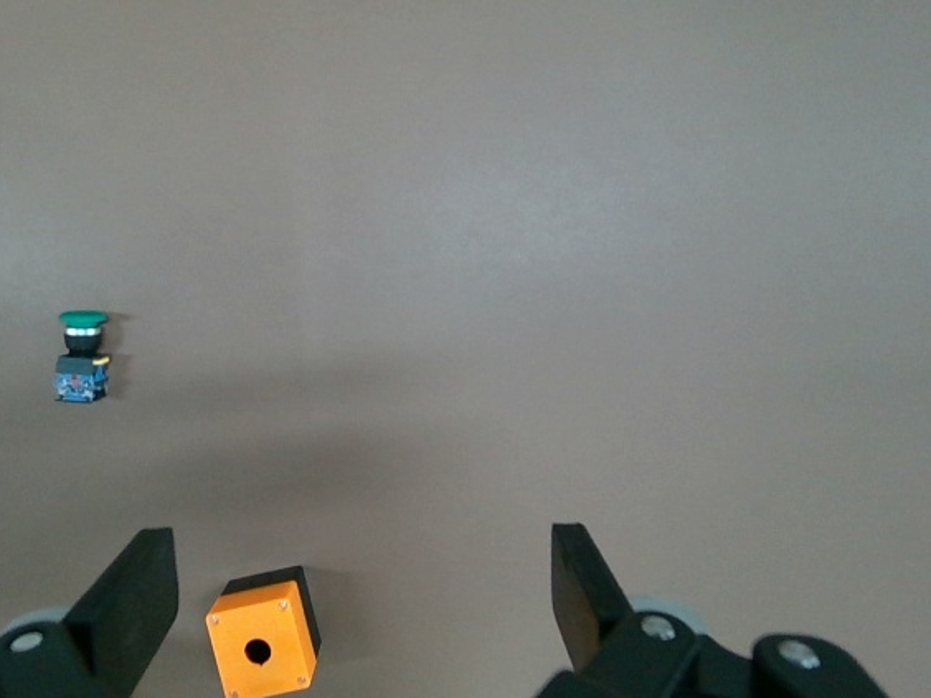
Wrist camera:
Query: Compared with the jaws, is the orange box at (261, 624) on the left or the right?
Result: Left.
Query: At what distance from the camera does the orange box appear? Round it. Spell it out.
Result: Fifty-two centimetres.
